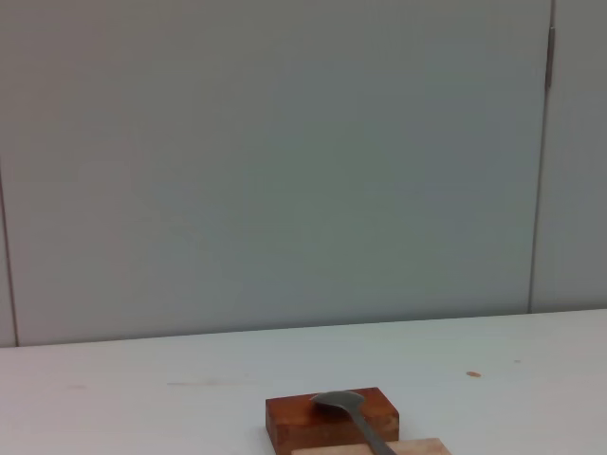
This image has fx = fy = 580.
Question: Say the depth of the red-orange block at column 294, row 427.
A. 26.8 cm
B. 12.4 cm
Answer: A

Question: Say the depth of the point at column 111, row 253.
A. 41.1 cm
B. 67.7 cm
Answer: A

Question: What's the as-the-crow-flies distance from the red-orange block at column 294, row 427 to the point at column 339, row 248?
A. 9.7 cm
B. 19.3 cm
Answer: B

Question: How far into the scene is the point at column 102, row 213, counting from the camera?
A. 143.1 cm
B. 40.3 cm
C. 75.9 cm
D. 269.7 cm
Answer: B

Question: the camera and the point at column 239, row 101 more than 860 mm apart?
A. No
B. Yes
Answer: A

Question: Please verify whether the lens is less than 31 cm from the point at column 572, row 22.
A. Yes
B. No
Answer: B

